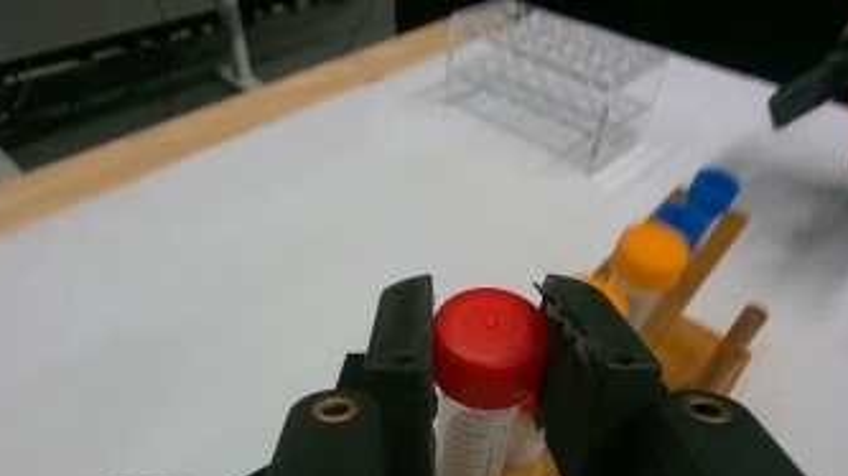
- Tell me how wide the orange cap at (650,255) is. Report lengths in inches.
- approx. 0.8 in
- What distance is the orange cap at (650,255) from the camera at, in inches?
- approx. 6.5 in
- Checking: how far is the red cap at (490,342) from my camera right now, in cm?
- approx. 9.4 cm
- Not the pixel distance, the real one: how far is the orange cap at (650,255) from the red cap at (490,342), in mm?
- approx. 92 mm
